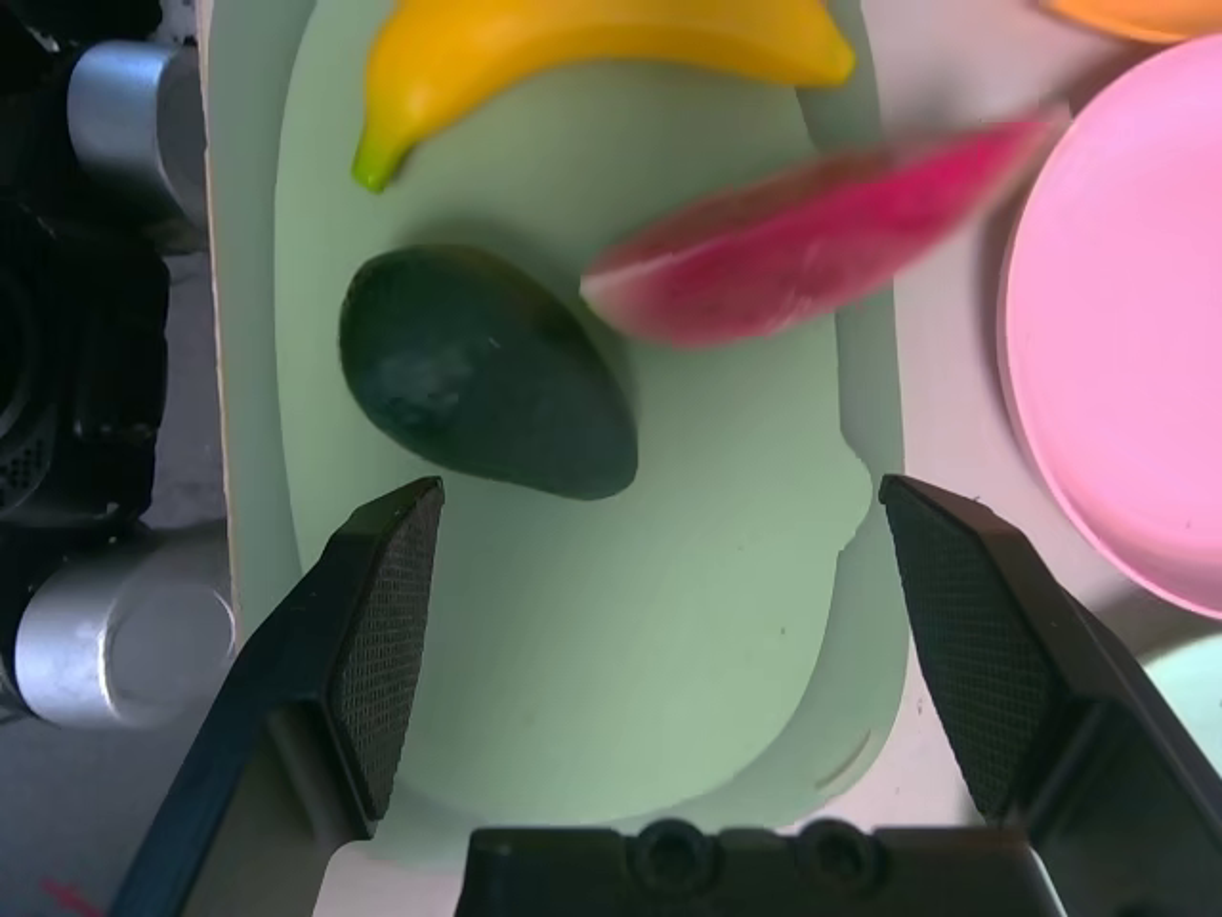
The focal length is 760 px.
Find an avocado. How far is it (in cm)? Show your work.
Pixel: (464, 358)
Endpoints: (341, 328), (625, 399)
Size in pixels = √((625 - 341)² + (399 - 328)²) = 293 px
Real size ≈ 8.1 cm
Distance = focal length × real size / size in pixels = 760 × 8.1 / 293 = 21.0 cm
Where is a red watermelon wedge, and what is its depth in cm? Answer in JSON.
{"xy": [749, 262], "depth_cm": 18.9}
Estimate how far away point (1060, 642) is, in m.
0.083
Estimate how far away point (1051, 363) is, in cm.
24.9
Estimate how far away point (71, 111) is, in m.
0.336
